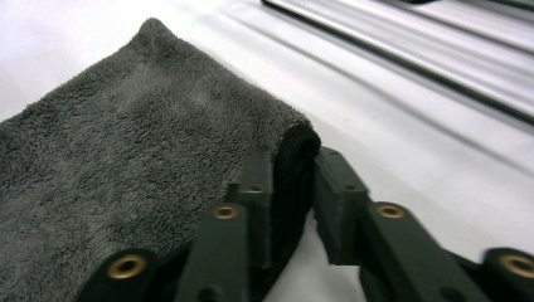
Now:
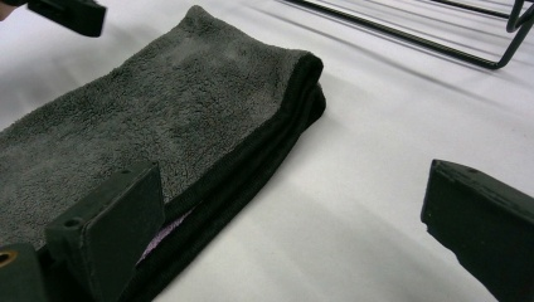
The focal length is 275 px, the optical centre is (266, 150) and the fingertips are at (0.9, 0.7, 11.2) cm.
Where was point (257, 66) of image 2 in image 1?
[236, 120]
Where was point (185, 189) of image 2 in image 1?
out of view
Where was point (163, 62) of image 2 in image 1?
[104, 105]
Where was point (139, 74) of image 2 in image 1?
[69, 121]
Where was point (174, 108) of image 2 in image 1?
[115, 189]
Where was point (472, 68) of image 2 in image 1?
[526, 131]
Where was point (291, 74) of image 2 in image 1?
[280, 147]
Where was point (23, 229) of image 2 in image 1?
out of view
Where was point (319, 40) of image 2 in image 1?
[318, 72]
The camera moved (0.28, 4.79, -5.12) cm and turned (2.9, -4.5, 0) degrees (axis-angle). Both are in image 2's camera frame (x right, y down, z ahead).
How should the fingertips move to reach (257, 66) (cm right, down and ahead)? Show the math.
Same point in image 1: (236, 120)
Lens distortion: small
Corrected for the turn = (236, 120) rotated by (-2.9, 4.5, 0) degrees = (258, 134)
Disparity in y = 134 - 66 = 68 px
Pixels from centre = 134 - 150 = -16 px
Depth = (focal length * move down - pixels from centre * move ahead) / disparity = (275 * 4.79 - (-16) * (-5.12)) / 68 = (1317.25 - 81.92) / 68 = 1235.33 / 68 = 18.2 cm
Right of the camera = (x - centre x) * depth / focal length = (257 - 266) * 18.2 / 275 = -0.6 cm
Down from the camera = (y - centre y) * depth / focal length = (66 - 150) * 18.2 / 275 = -5.6 cm
Offset = (right, down, depth) - fingertips = (-0.6, -5.6, 18.2) - (0.9, 0.7, 11.2) = (-1.5, -6.3, 7.0) cm
Between the fingers? no
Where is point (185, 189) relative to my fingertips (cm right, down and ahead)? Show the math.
Same point in image 1: out of view, so can't triangulate
Depth by eye ~ 13.7 cm
Right of the camera = (x - centre x) * depth / focal length = (185 - 266) * 13.7 / 275 = -4.0 cm
Down from the camera = (y - centre y) * depth / focal length = (189 - 150) * 13.7 / 275 = 1.9 cm
Offset = (right, down, depth) - fingertips = (-4.0, 1.9, 13.7) - (0.9, 0.7, 11.2) = (-4.9, 1.2, 2.5) cm
Between the fingers? no
